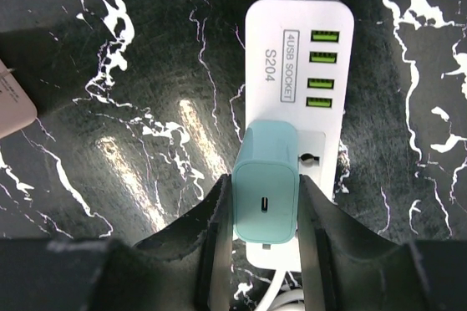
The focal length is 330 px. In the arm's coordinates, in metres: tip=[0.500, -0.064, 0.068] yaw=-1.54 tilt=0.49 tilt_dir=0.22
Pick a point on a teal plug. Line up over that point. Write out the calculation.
Teal plug: pixel (266, 170)
Where the gripper would land: (266, 182)
Offset right in the image ≈ 0.001 m
Offset up in the image ≈ 0.014 m
Image right, in the arm's axes = (cos(yaw), sin(yaw)) = (cos(-1.54), sin(-1.54)) = (0.031, -1.000)
Image up, in the arm's axes = (-sin(yaw), cos(yaw)) = (1.000, 0.031)
Move = offset right × image right + offset up × image up = 0.001 × (0.031, -1.000) + 0.014 × (1.000, 0.031) = (0.014, -0.001) m
New position = tip + move = (0.500, -0.064) + (0.014, -0.001) = (0.514, -0.065) m
Distance to move = √(0.014² + (-0.001)²) = 0.014 m
Lined up before the move (within 0.02 m)? 0.014 < 0.02, so yes
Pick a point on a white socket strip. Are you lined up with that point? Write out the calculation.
White socket strip: pixel (297, 39)
Where the gripper would land: (266, 182)
Offset right in the image ≈ 0.012 m
Offset up in the image ≈ 0.061 m
Image right, in the arm's axes = (cos(yaw), sin(yaw)) = (cos(-1.54), sin(-1.54)) = (0.031, -1.000)
Image up, in the arm's axes = (-sin(yaw), cos(yaw)) = (1.000, 0.031)
Move = offset right × image right + offset up × image up = 0.012 × (0.031, -1.000) + 0.061 × (1.000, 0.031) = (0.061, -0.010) m
New position = tip + move = (0.500, -0.064) + (0.061, -0.010) = (0.561, -0.074) m
Distance to move = √(0.061² + (-0.010)²) = 0.062 m
Lined up (within 0.02 m)? 0.062 ≥ 0.02, so no
